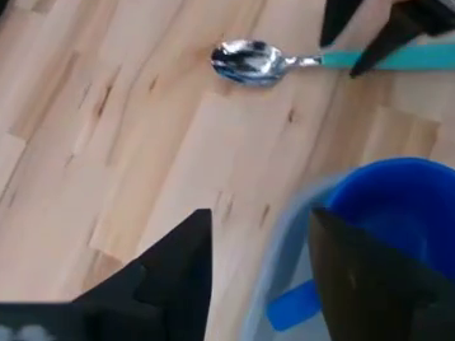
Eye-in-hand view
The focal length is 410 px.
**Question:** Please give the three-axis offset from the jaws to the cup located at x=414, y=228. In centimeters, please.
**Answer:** right 10.7, down 7.5 and forward 12.9

